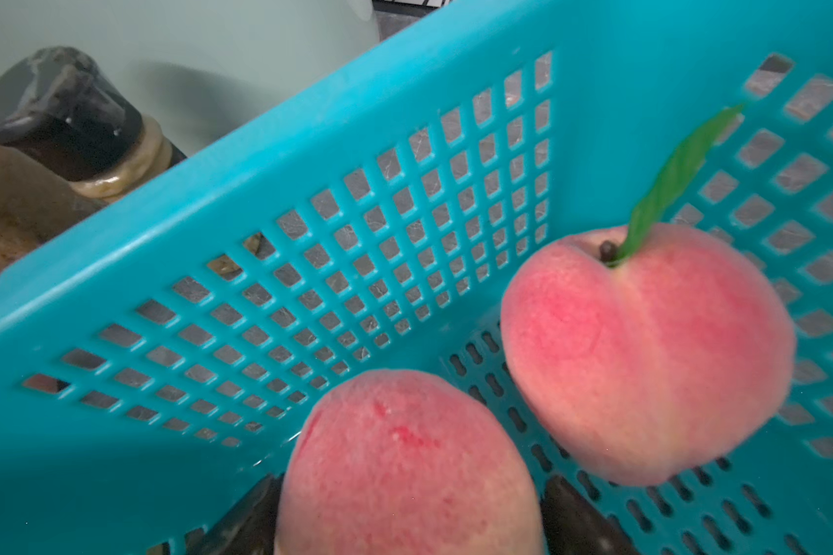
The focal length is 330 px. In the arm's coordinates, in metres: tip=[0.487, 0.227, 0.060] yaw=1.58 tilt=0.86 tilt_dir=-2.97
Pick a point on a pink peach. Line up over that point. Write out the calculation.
Pink peach: at (405, 468)
Going straight down, the gripper lands at: (414, 458)
Gap right in the picture ≈ 0.003 m
Gap up in the picture ≈ 0.001 m
Picture right, in the arm's axes = (cos(yaw), sin(yaw)) = (cos(1.58), sin(1.58)) = (-0.009, 1.000)
Picture up, in the arm's axes = (-sin(yaw), cos(yaw)) = (-1.000, -0.009)
Move = gap right × picture right + gap up × picture up = 0.003 × (-0.009, 1.000) + 0.001 × (-1.000, -0.009) = (-0.001, 0.003) m
Goal = tip + move = (0.487, 0.227) + (-0.001, 0.003) = (0.486, 0.230) m
Length of the move = √((-0.001)² + 0.003²) = 0.003 m
Lined up before the move (within 0.02 m)? 0.003 < 0.02, so yes
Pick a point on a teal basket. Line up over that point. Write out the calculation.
Teal basket: at (255, 180)
Going straight down, the gripper lands at: (414, 458)
Gap right in the picture ≈ -0.030 m
Gap up in the picture ≈ 0.060 m
Picture right, in the arm's axes = (cos(yaw), sin(yaw)) = (cos(1.58), sin(1.58)) = (-0.009, 1.000)
Picture up, in the arm's axes = (-sin(yaw), cos(yaw)) = (-1.000, -0.009)
Move = gap right × picture right + gap up × picture up = -0.030 × (-0.009, 1.000) + 0.060 × (-1.000, -0.009) = (-0.060, -0.031) m
Goal = tip + move = (0.487, 0.227) + (-0.060, -0.031) = (0.427, 0.196) m
Length of the move = √((-0.060)² + (-0.031)²) = 0.068 m
Lined up before the move (within 0.02 m)? 0.068 ≥ 0.02, so no
